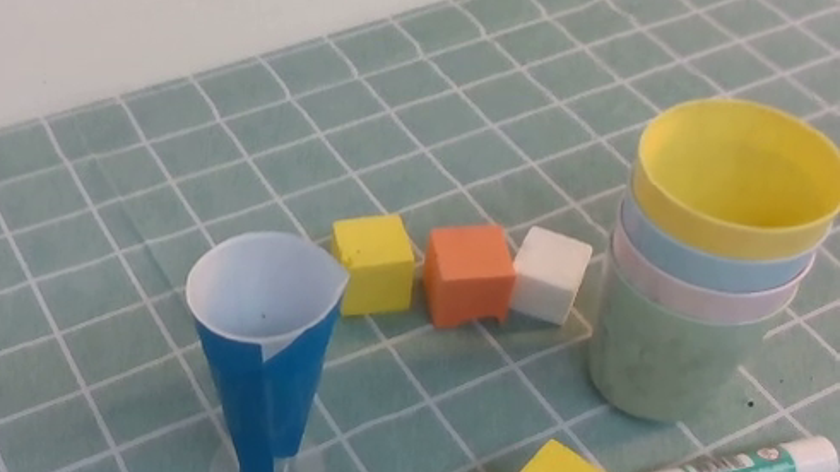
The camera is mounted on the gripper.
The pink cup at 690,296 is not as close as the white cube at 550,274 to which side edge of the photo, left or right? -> left
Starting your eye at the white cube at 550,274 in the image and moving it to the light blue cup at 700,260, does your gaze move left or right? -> right
